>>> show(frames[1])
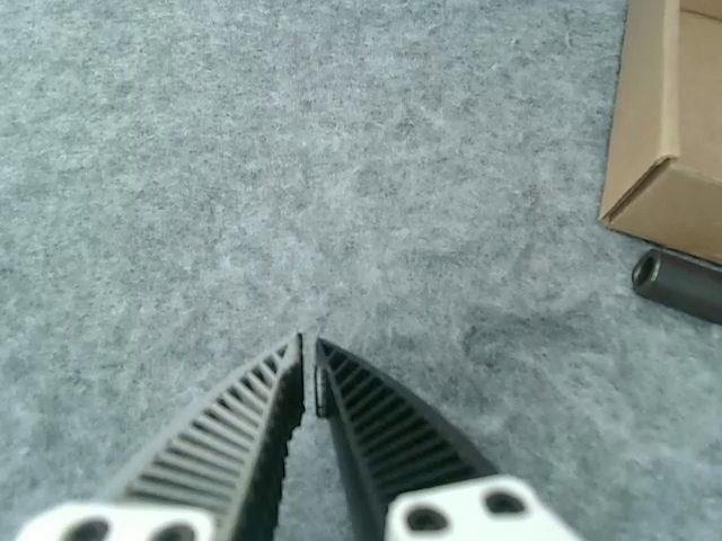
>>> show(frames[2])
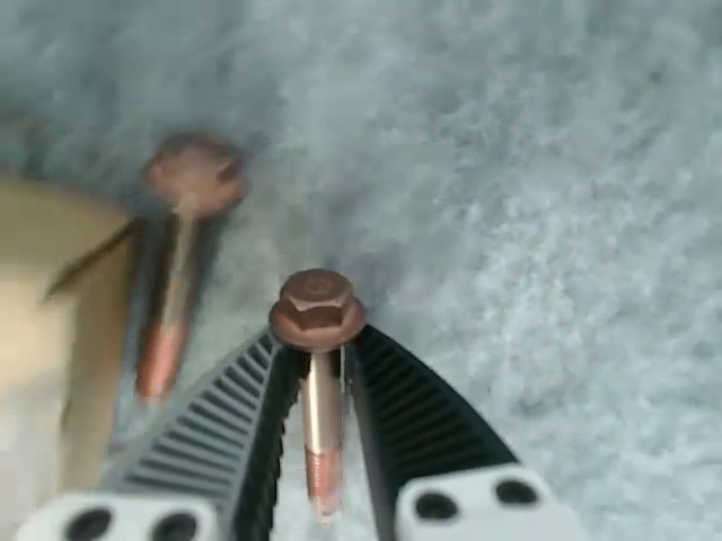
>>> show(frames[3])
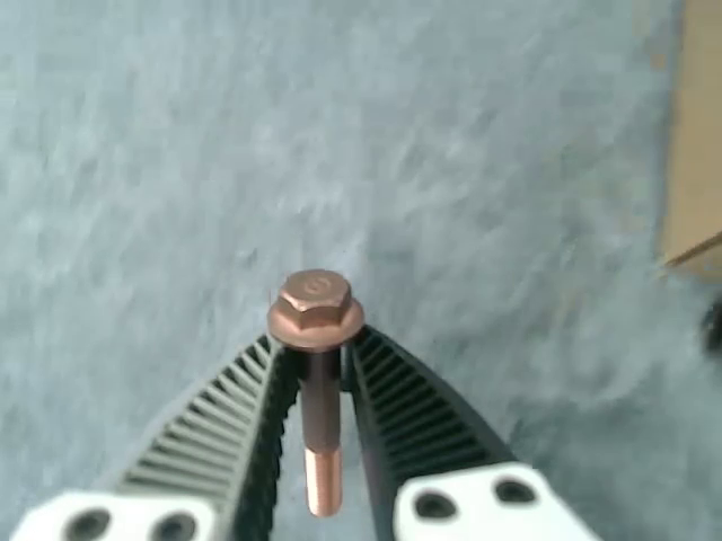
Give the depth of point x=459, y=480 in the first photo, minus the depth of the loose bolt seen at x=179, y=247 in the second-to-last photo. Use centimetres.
-4.5 cm.
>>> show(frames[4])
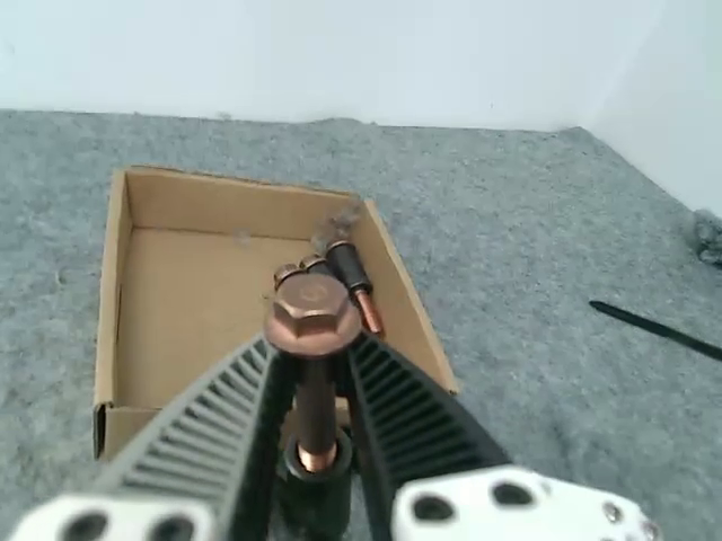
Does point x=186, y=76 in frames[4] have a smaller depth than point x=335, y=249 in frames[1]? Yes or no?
No.
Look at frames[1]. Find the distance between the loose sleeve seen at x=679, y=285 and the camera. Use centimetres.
17.7 cm.
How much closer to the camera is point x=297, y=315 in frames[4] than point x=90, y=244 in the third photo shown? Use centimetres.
10.6 cm.
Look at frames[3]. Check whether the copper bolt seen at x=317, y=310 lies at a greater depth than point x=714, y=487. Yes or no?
No.
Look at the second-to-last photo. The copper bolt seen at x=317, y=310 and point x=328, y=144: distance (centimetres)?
12.4 cm.
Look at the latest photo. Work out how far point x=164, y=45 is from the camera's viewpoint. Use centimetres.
37.2 cm.
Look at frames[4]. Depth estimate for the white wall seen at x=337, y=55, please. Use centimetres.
44.5 cm.
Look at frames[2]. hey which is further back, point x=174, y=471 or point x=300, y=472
Point x=300, y=472.
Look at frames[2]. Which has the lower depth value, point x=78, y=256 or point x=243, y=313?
Point x=78, y=256.
